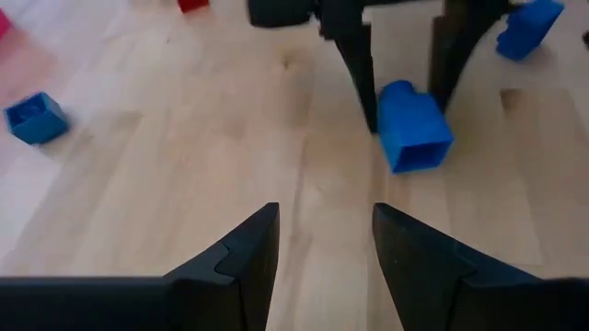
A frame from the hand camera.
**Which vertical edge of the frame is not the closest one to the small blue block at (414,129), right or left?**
Left.

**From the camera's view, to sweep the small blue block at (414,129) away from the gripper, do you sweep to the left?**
No.

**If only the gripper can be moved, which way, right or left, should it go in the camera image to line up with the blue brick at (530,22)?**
Right.

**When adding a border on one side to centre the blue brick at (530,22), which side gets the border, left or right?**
Right.

